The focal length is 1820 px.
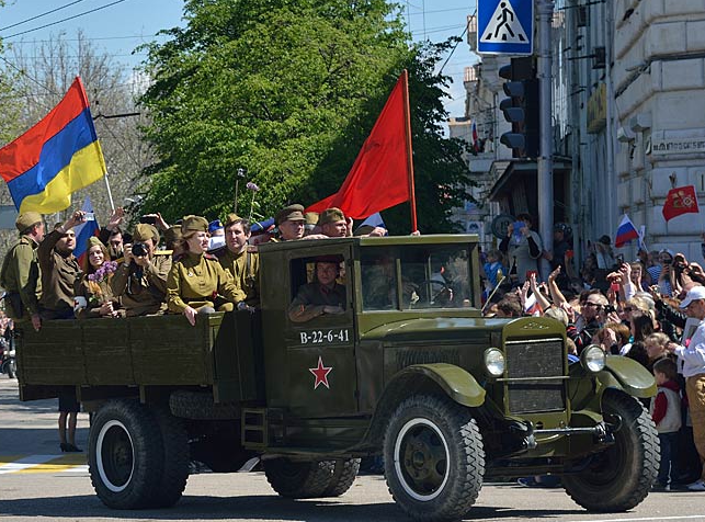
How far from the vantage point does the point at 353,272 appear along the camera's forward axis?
13438 mm

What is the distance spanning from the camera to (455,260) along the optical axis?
547 inches

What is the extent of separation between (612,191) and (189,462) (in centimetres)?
1828

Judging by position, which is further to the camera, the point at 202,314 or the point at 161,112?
the point at 161,112

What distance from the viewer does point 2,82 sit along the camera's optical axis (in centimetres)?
5373

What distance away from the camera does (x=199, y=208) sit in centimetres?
4637

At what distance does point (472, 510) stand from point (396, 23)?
129 ft

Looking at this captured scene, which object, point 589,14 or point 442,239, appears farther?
point 589,14

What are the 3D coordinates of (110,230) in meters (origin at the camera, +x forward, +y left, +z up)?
(17.99, 2.39, 0.30)

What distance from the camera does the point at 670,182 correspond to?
84.8 ft

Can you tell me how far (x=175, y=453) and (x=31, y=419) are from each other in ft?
59.8

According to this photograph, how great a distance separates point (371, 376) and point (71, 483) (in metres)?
6.41

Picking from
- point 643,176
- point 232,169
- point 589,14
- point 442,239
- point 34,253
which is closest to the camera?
point 442,239

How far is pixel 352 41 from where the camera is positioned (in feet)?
159

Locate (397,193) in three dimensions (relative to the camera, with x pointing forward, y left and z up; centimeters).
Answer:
(1681, -41, 62)

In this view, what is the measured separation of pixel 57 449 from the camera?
2497cm

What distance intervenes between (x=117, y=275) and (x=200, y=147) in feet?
101

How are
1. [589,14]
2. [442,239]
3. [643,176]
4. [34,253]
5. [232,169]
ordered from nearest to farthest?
[442,239] < [34,253] < [643,176] < [589,14] < [232,169]

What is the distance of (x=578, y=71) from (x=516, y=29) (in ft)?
61.9

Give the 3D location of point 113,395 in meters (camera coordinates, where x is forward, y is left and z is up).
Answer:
(15.26, 2.00, -1.12)

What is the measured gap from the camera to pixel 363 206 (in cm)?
1704

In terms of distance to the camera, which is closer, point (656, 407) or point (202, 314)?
point (202, 314)

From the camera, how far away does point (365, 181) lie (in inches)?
674
